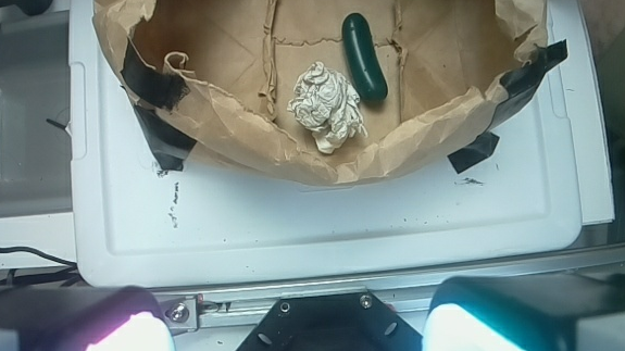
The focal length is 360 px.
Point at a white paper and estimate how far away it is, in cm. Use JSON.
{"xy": [327, 105], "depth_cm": 24.6}
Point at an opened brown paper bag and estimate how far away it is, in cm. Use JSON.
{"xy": [224, 142], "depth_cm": 16.9}
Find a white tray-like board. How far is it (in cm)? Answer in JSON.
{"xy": [311, 227], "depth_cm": 27.9}
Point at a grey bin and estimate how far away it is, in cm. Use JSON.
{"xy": [7, 126], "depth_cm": 35.8}
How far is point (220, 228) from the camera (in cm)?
28.1
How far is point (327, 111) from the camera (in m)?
0.25
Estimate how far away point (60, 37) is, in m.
0.32
